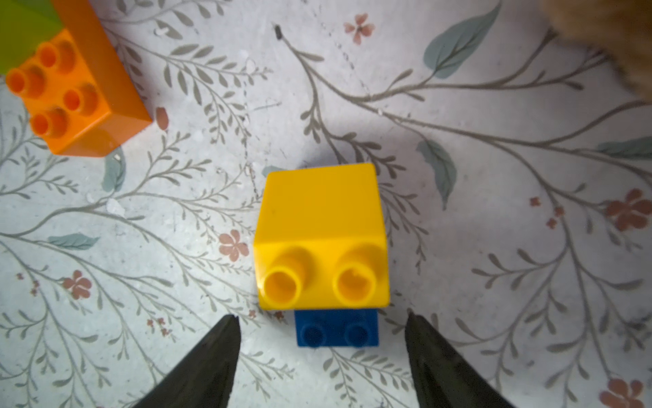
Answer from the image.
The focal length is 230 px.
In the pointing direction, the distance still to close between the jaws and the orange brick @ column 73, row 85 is 31 mm.
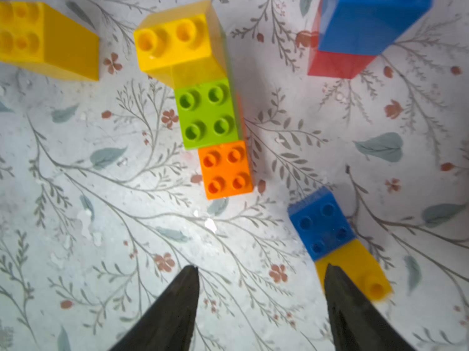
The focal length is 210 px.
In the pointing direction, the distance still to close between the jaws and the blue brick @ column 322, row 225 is 35 mm.
